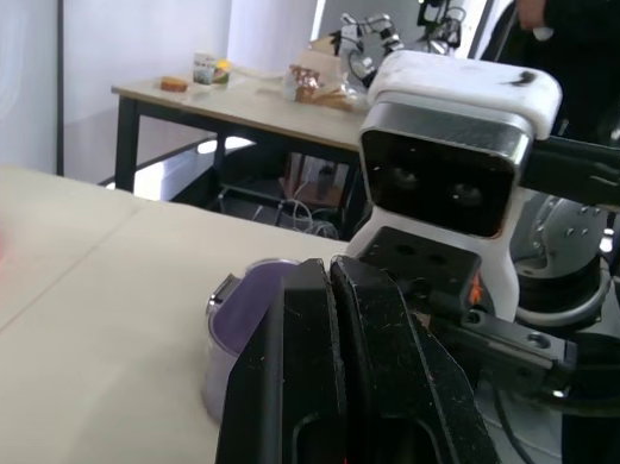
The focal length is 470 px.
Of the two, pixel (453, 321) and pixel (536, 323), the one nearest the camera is pixel (453, 321).
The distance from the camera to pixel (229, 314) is 35.0 centimeters.
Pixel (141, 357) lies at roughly 37.5 centimeters from the camera.
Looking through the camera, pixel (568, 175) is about 11.9 centimeters away.
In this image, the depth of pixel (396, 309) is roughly 7.2 centimeters.
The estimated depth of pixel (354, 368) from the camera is 6.4 centimeters.
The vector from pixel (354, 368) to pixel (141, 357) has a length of 35.3 centimeters.
